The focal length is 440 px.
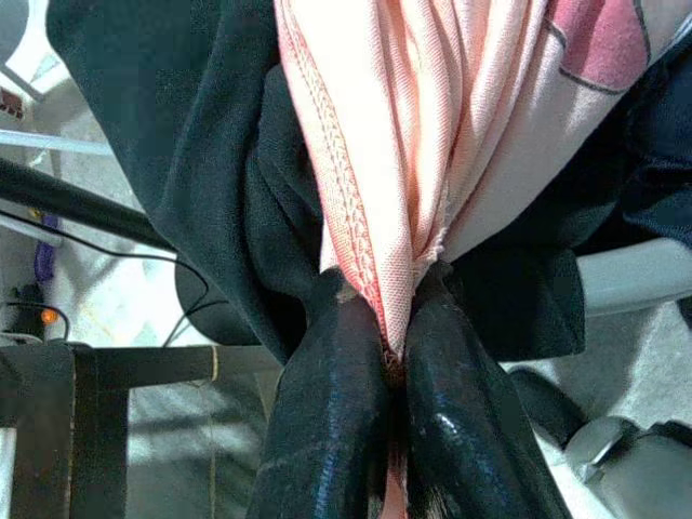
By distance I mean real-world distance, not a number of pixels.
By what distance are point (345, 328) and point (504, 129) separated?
54 millimetres

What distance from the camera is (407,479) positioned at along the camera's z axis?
0.214ft

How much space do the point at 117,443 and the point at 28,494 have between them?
6.9 cm

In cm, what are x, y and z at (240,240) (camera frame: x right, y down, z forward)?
(-3.0, -0.5, 11.6)

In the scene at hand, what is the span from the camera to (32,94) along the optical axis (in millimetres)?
1003

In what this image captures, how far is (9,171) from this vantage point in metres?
0.392

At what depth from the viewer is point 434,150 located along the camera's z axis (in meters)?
0.073

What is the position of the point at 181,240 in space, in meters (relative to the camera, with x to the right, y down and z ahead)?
(-0.049, -0.005, 0.126)

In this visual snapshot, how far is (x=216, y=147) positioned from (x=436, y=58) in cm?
6.8

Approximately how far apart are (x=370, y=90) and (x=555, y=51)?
4.4 cm

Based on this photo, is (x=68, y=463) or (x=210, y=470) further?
(x=210, y=470)

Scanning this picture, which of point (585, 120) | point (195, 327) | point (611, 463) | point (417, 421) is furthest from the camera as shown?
point (195, 327)

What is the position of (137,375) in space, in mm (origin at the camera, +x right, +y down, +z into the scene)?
(-214, 117, 433)

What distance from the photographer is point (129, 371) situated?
1.387 feet

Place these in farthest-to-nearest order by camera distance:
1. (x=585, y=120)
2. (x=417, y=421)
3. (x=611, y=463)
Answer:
(x=611, y=463) → (x=585, y=120) → (x=417, y=421)

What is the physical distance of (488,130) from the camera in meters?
0.085

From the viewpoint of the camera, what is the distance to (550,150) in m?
0.100

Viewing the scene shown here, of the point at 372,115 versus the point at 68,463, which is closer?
the point at 372,115

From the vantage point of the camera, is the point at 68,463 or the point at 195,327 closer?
the point at 68,463

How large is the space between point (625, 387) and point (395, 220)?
2.194 ft

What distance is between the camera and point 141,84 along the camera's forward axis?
0.458ft

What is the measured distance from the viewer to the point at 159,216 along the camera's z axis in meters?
0.130

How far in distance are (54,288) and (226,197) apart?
1.004 meters
